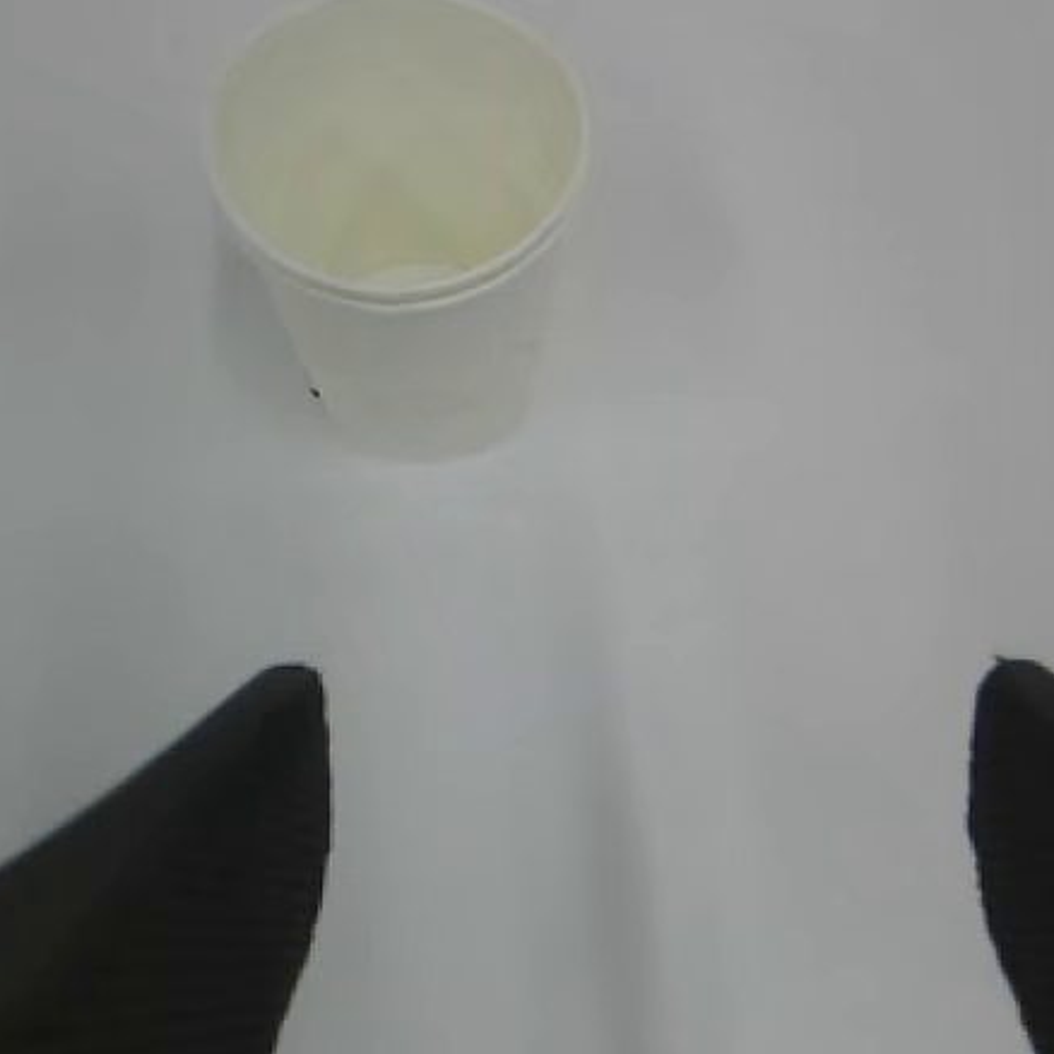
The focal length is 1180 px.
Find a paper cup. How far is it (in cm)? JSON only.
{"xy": [398, 133], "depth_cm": 25.5}
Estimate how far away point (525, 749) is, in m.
0.250
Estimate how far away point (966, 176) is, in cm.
33.9
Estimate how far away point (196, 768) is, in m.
0.093
